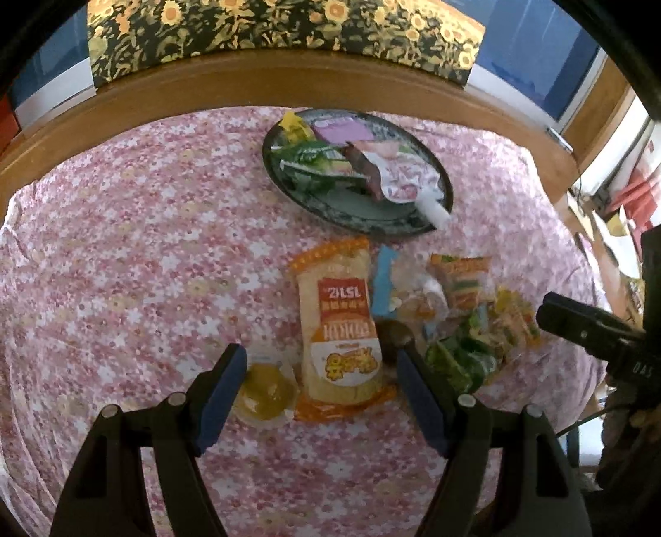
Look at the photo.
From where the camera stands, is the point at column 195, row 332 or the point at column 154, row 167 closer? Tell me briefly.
The point at column 195, row 332 is closer to the camera.
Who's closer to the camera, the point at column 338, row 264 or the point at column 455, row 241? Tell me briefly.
The point at column 338, row 264 is closer to the camera.
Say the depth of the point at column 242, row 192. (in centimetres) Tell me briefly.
The depth is 17.8 centimetres.
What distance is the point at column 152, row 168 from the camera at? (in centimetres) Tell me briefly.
Its depth is about 17.3 centimetres.
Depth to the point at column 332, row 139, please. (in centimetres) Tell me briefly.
The point at column 332, row 139 sits about 20.0 centimetres away.
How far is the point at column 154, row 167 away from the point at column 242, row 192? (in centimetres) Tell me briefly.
9.5 centimetres or so.
